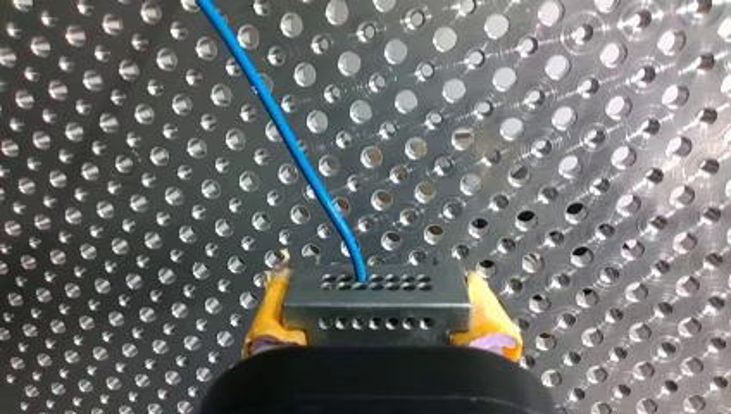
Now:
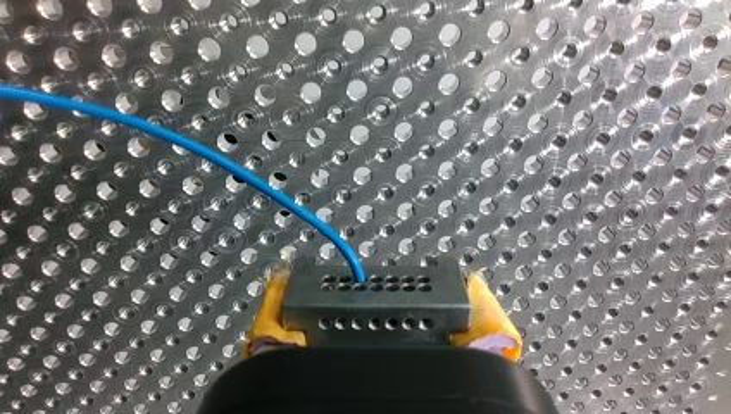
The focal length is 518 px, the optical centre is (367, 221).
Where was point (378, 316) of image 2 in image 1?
moved
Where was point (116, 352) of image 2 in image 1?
out of view
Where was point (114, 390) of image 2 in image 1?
out of view
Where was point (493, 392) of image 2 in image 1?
on the gripper
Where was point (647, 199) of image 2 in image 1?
out of view
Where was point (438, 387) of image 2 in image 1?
on the gripper
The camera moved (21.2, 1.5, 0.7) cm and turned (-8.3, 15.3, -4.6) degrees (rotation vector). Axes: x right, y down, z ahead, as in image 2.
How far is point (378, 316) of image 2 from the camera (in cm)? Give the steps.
Same point in image 1: it moved, so can't triangulate
Depth by eye ≈ 11.3 cm
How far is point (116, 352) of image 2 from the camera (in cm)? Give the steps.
Same point in image 1: out of view, so can't triangulate
Depth by eye ≈ 28.8 cm
